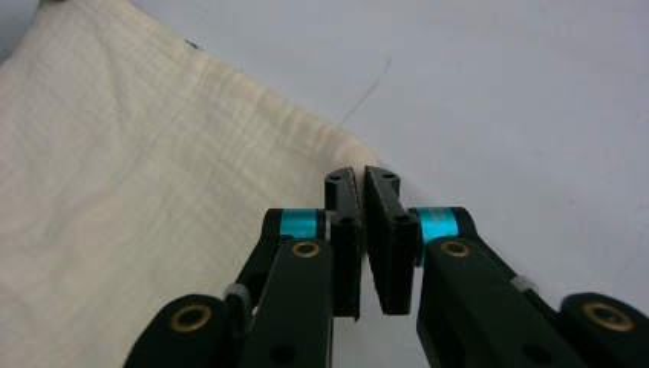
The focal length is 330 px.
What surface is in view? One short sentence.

It is a plain, pale grey-white surface with a few faint marks.

Roughly how far is pixel <358, 16> from pixel <388, 52> in the actual scene, in cm?

3.9 cm

What's the as-the-crow-flies distance from the cloth at <115, 190> to pixel <394, 34>, in cm?

18.1 cm

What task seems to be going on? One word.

Folding

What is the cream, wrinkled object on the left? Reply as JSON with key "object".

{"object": "cloth"}

